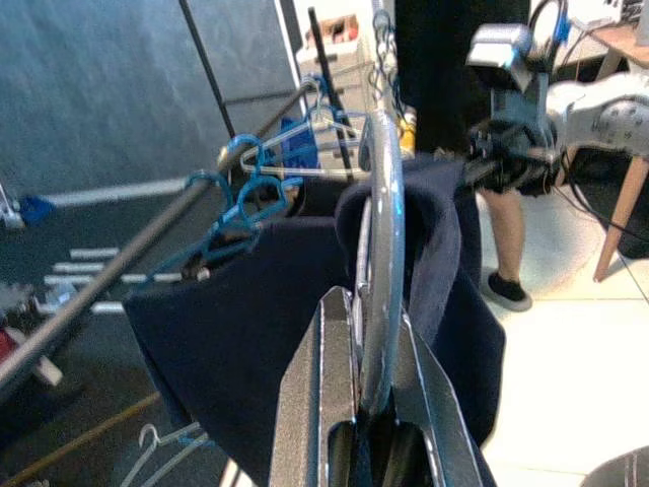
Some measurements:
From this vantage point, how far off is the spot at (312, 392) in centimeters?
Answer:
Roughly 6.8 centimetres
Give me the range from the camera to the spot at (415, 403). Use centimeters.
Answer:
Roughly 6.8 centimetres
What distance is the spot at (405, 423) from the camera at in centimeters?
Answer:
Roughly 6.5 centimetres
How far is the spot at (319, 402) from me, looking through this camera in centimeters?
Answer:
Roughly 6.6 centimetres
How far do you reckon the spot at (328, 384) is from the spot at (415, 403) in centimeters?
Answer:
Roughly 1.5 centimetres
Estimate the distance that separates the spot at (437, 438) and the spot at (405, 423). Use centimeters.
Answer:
Roughly 0.5 centimetres
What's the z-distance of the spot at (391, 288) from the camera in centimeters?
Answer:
Roughly 6.5 centimetres
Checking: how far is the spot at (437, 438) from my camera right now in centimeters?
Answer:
Roughly 6.3 centimetres
